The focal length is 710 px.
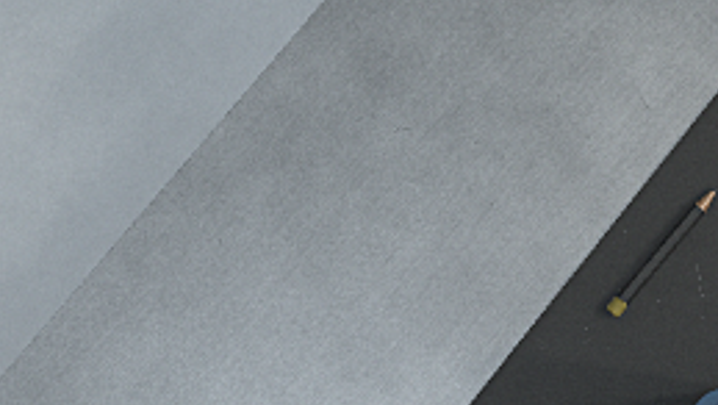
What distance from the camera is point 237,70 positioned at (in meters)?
1.64

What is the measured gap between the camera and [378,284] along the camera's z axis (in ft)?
1.62

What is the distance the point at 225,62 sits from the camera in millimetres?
1657

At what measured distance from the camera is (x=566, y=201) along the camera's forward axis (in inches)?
17.87

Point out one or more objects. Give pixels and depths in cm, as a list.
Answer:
- pencil (661, 256): 41.7 cm

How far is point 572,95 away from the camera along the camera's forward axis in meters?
0.46

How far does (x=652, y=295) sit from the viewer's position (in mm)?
424
